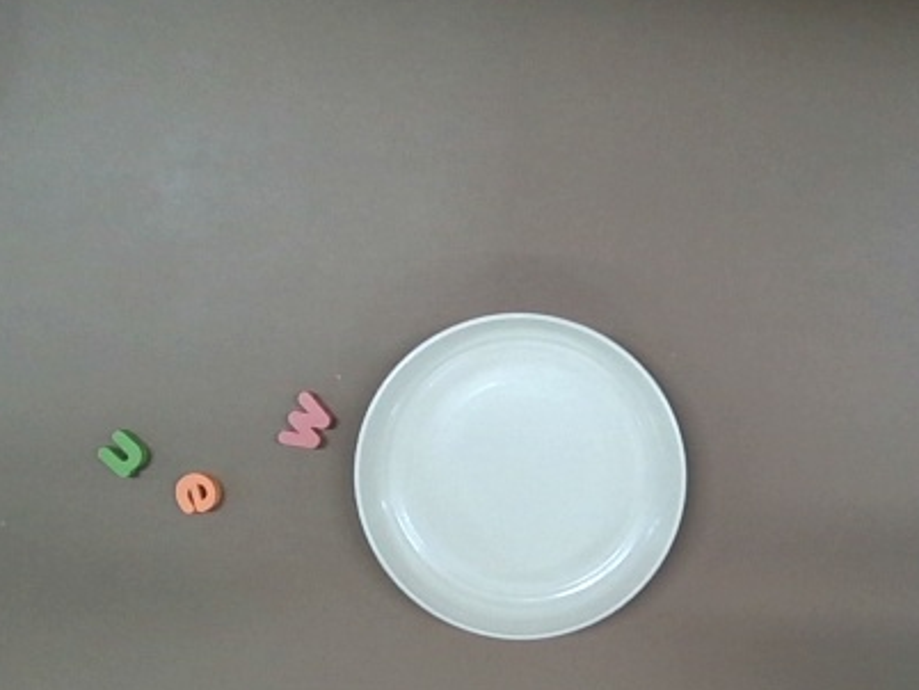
Estimate the camera's range to the beige plate. (in cm) A rough figure will do. Tell me briefly.
Looking through the camera, the beige plate is about 55 cm away.
Is the width of the beige plate above 30 cm? True or false?
false
